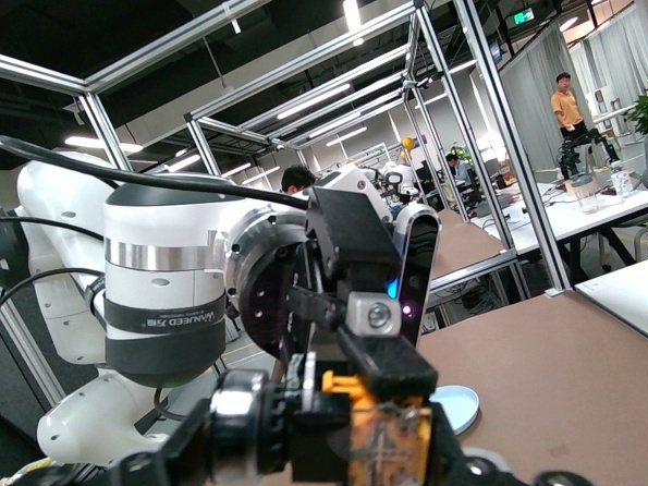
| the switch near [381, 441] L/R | Right. |
